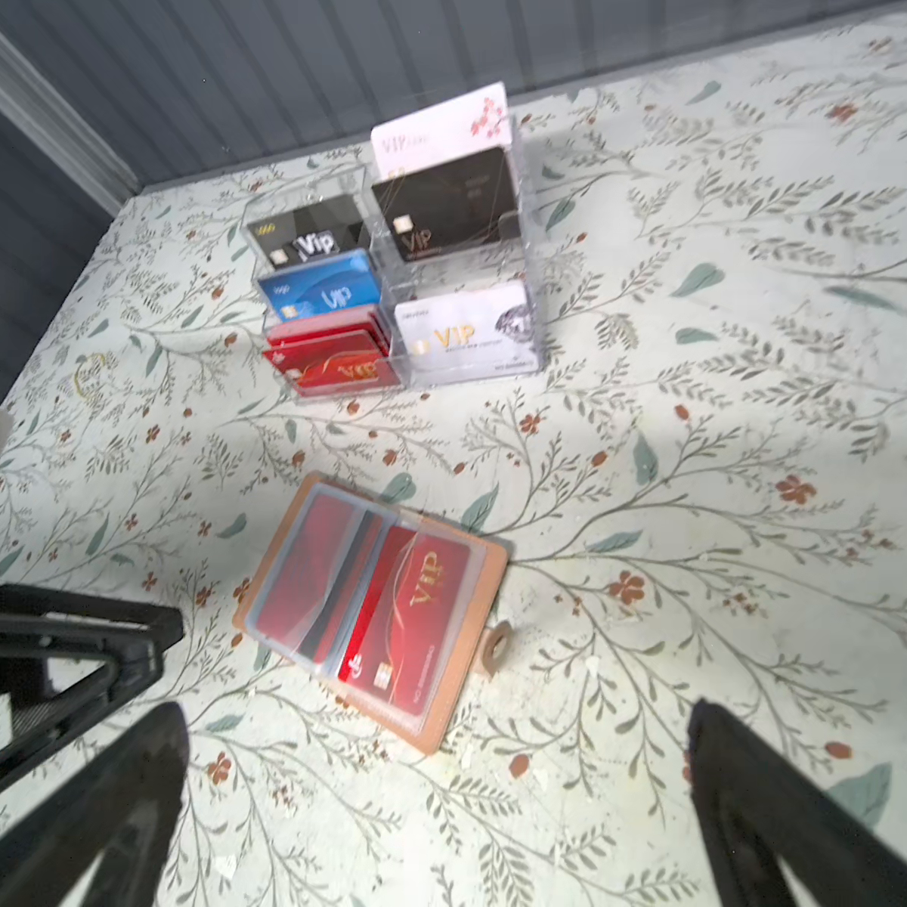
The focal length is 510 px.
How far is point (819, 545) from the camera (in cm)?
23.1
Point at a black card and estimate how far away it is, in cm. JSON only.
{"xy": [449, 205], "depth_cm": 31.7}
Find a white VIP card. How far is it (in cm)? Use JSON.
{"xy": [459, 127], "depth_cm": 30.1}
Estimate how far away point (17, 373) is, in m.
0.66
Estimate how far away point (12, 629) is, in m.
0.15
